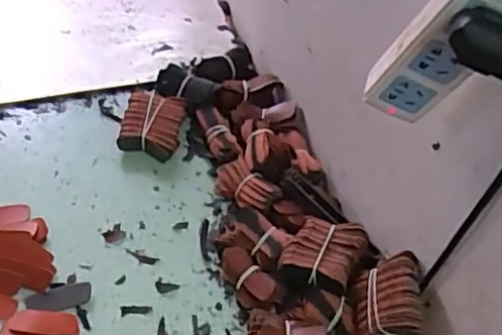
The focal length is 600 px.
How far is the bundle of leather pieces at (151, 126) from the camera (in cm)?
77.9
